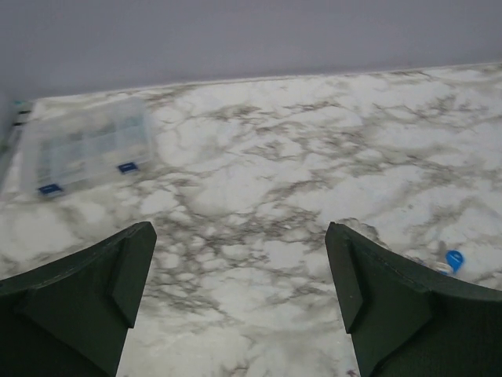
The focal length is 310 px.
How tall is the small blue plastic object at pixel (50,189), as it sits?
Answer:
about 1.6 inches
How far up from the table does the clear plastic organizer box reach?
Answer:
about 1.8 inches
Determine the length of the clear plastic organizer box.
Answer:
about 7.8 inches
